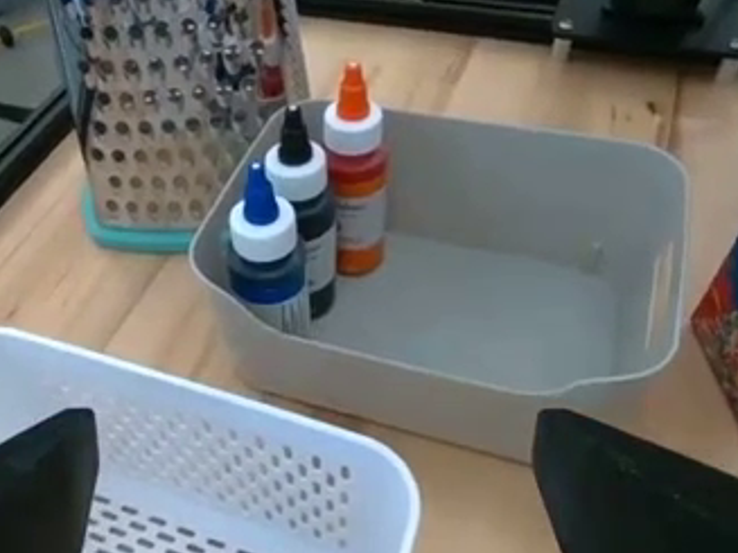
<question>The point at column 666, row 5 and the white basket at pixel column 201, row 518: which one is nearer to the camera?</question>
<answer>the white basket at pixel column 201, row 518</answer>
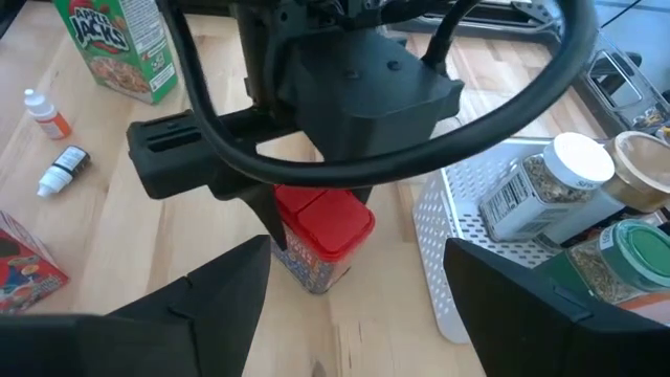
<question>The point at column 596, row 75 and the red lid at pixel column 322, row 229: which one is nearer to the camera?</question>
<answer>the red lid at pixel column 322, row 229</answer>
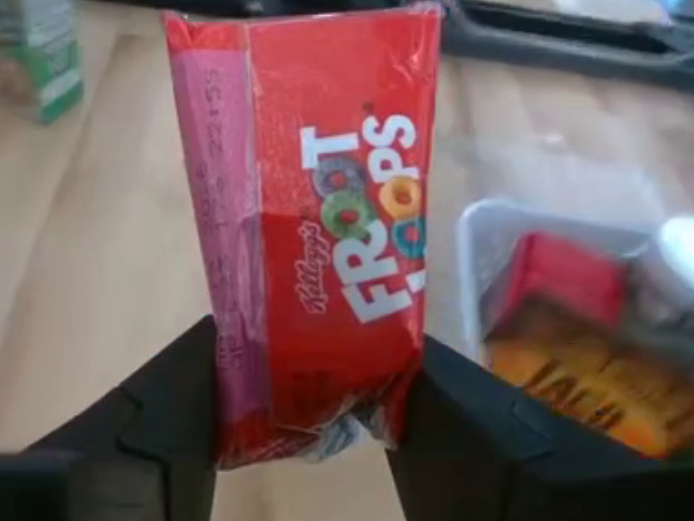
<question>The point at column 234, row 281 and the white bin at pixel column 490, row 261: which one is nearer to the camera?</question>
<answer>the point at column 234, row 281</answer>
